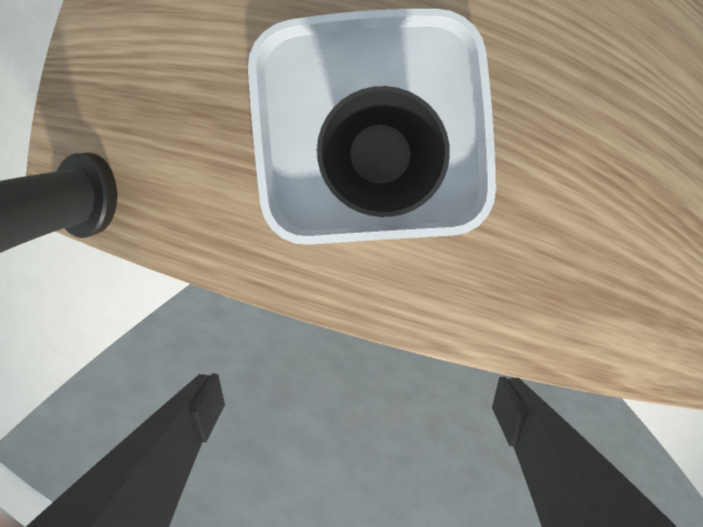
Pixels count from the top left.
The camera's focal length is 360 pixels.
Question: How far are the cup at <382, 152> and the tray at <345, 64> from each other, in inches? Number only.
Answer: 3.2

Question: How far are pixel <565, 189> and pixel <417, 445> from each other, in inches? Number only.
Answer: 22.4

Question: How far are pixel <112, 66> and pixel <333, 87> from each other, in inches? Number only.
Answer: 9.3

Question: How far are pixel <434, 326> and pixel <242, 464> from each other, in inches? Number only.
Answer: 15.6

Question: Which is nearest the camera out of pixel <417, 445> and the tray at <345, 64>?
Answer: tray at <345, 64>

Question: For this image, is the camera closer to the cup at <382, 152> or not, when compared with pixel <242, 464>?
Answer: yes

